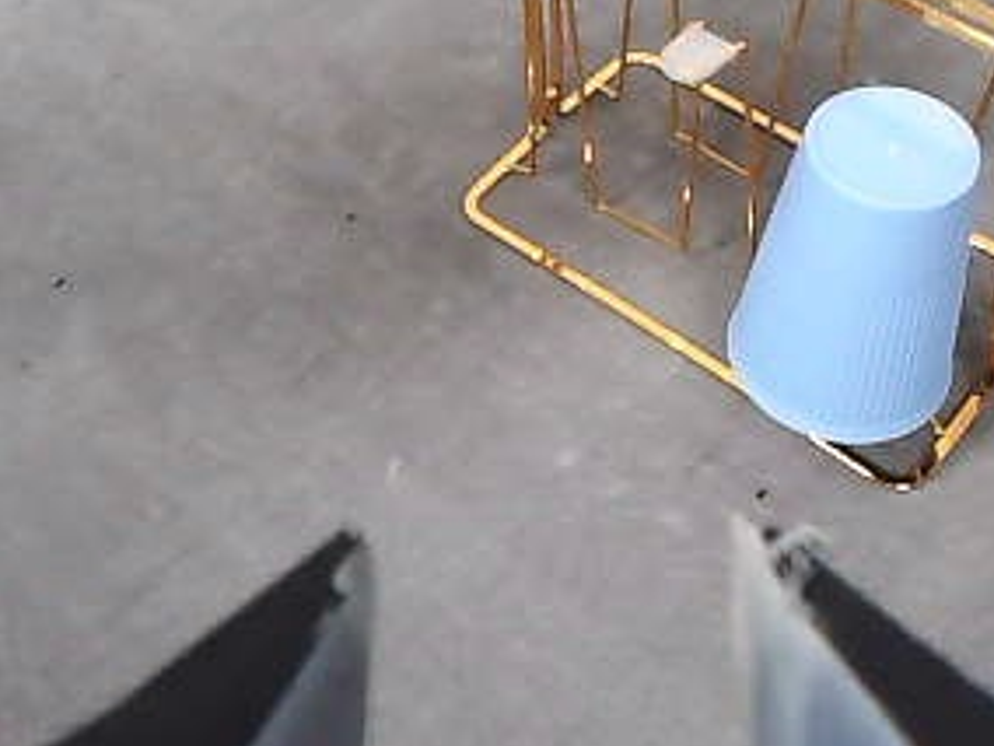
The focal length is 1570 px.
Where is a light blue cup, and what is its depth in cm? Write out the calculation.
Location: (845, 320)
Edge pixels: (828, 441), (876, 90)
Apparent size = √((876 − 828)² + (441 − 90)²) = 354 px
Real size ≈ 12.4 cm
Distance from the camera = focal length × real size / apparent size = 1570 × 12.4 / 354 = 55.0 cm
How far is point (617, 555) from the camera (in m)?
0.567
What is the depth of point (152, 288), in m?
0.640
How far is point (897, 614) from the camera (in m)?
0.552
